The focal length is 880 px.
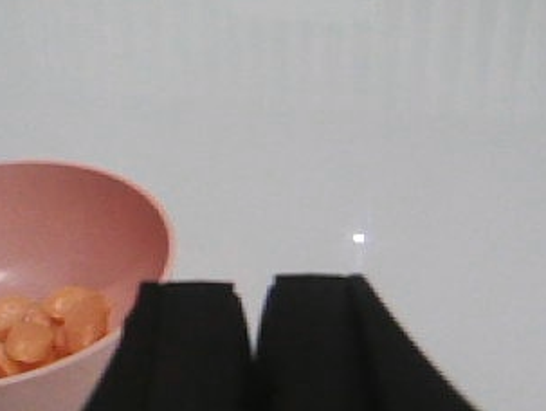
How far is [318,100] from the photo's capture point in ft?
1.84

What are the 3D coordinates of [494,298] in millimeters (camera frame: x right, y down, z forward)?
(97, 40, 401)

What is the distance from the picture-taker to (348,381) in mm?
98

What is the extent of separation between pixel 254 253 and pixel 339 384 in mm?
328

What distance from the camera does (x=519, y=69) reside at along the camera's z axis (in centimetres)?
59.7

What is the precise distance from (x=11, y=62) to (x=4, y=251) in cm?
25.6

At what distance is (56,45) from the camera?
0.63 metres

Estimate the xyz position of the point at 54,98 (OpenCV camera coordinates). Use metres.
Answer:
(-0.141, -0.069, 0.561)

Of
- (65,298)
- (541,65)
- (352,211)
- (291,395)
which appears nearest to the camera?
(291,395)

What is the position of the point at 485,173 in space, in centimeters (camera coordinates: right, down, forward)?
(11.6, -1.8, 48.7)

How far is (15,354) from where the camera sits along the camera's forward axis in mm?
348

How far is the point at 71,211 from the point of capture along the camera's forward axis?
0.39m

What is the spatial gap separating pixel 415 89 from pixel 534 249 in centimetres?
17.5

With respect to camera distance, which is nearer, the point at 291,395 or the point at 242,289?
the point at 291,395

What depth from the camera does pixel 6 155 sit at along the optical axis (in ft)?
1.64

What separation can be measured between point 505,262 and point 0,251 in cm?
23.0

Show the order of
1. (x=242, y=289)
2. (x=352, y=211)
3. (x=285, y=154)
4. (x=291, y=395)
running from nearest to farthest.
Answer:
(x=291, y=395)
(x=242, y=289)
(x=352, y=211)
(x=285, y=154)

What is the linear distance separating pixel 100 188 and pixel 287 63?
25.3 centimetres

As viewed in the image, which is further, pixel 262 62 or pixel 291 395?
pixel 262 62

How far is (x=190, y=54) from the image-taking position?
24.30 inches

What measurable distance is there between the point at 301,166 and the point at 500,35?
24.0cm

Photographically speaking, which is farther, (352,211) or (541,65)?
(541,65)

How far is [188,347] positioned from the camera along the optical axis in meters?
0.10
